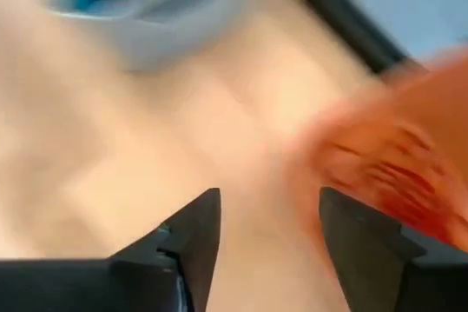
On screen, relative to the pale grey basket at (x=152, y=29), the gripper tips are lower.
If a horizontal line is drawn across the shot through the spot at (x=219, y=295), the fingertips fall above it.
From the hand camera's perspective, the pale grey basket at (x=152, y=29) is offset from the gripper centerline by 7.1 cm up.
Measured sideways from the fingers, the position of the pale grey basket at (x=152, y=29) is 7.9 cm left.
